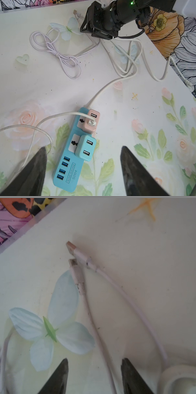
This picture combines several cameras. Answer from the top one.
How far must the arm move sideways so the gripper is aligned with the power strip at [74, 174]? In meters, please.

left 0.022m

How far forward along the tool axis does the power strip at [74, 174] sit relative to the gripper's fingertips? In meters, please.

0.080m

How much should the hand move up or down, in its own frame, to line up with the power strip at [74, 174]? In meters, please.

down 0.174m

